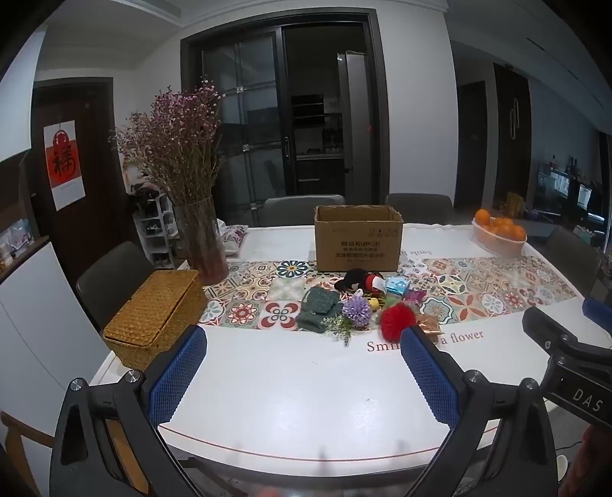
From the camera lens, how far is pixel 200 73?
1.341m

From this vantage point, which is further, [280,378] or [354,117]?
[354,117]

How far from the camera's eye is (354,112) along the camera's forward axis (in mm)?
1578

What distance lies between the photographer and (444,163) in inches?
57.68

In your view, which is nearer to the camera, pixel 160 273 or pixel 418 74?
pixel 160 273

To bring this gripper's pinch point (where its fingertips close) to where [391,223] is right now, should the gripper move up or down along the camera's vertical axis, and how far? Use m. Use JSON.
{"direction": "up", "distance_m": 0.128}

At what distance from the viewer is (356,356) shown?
403 mm

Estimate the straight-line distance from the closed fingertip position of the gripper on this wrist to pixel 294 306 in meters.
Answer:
0.419

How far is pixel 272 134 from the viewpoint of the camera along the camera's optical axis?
1.611m

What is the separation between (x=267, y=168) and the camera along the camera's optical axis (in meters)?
1.757

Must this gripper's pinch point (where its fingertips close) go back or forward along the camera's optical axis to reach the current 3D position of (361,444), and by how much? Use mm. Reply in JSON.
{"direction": "forward", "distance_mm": 126}

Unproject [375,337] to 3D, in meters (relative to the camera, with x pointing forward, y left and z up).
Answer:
(0.437, -0.145, -0.156)

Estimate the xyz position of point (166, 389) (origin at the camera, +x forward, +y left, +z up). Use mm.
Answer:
(70, 53, -50)

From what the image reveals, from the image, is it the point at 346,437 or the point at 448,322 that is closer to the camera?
the point at 346,437

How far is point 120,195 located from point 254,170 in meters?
1.174

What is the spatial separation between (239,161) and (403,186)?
1.302 m

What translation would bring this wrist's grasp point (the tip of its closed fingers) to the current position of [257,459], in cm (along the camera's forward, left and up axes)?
(11.1, 6.6, -25.2)

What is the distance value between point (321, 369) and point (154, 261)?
2.129 meters

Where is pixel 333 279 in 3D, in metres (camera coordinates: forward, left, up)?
(0.625, -0.082, -0.052)

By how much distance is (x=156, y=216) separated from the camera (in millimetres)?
1683

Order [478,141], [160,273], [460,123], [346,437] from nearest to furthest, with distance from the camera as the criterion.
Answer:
1. [346,437]
2. [160,273]
3. [460,123]
4. [478,141]

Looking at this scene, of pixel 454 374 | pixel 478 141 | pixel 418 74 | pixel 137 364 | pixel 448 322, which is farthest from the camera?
pixel 478 141

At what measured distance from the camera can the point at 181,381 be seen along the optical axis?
83 mm

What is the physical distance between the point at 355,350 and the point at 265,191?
1674 millimetres

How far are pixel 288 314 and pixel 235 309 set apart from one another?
13.6cm

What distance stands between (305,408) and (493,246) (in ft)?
2.684

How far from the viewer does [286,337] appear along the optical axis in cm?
46.0
